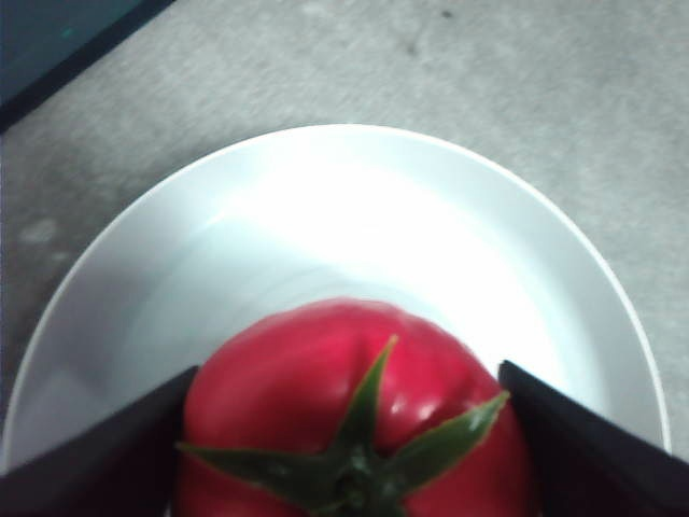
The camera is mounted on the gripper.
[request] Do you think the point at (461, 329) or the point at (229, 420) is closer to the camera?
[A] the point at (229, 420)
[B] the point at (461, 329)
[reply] [A]
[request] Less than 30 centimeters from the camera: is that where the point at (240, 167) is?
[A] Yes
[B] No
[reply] [A]
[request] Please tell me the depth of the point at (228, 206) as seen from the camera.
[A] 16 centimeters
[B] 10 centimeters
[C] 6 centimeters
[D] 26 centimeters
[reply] [A]
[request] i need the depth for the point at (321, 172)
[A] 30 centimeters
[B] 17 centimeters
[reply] [B]
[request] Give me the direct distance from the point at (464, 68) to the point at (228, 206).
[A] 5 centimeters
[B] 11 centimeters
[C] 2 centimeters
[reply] [B]
